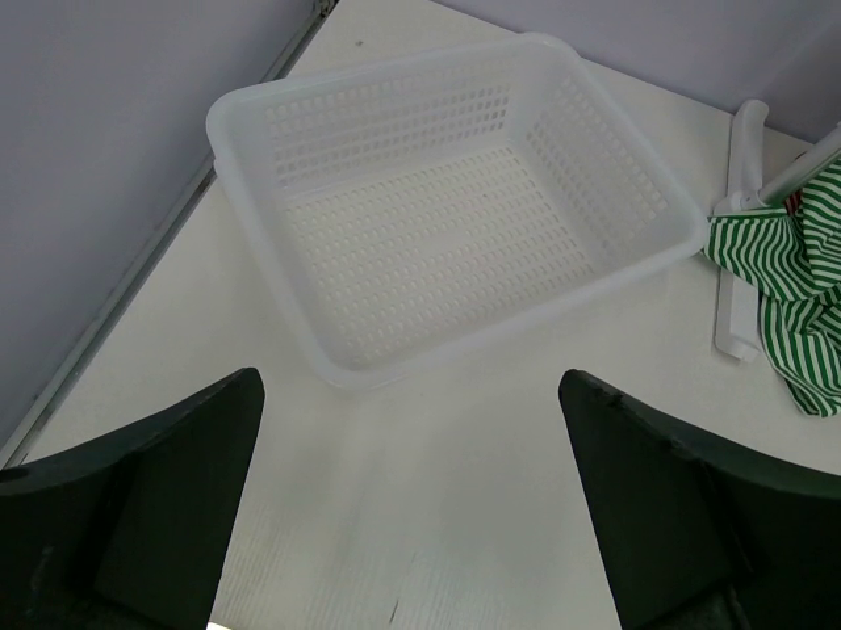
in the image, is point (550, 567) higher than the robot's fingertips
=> No
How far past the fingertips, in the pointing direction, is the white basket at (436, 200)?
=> 34.0 centimetres
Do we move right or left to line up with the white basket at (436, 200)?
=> Right
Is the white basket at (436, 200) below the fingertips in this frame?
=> No
